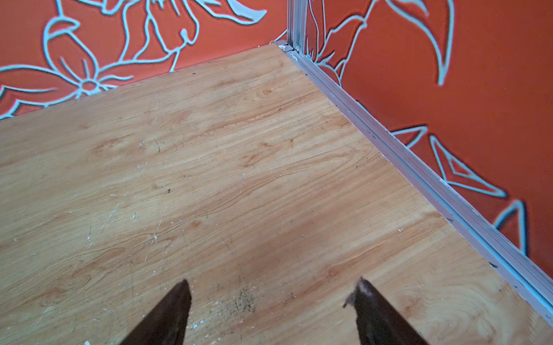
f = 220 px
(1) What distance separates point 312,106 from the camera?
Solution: 37.1 cm
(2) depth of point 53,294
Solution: 22.3 cm
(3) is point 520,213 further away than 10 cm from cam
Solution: yes
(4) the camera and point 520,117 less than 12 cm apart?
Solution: no
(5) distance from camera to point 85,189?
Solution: 29.3 cm
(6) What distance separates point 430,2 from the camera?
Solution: 26.8 cm
